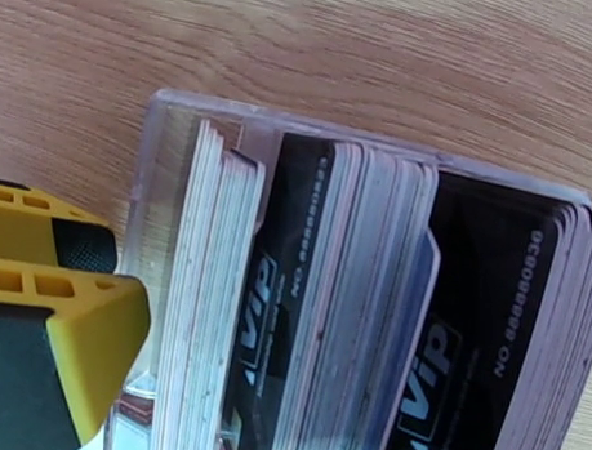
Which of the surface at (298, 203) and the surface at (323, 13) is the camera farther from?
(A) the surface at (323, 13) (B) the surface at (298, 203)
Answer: A
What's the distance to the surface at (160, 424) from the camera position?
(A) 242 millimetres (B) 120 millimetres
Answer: B
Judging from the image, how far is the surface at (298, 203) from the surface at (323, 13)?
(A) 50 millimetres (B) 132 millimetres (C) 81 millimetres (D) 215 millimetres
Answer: C
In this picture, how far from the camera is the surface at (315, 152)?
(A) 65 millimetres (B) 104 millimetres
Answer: B
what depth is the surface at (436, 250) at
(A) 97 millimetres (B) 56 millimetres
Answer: A
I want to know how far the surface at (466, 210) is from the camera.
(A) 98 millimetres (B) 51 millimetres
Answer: A
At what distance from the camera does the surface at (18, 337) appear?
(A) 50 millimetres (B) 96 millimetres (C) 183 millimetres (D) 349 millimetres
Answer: B
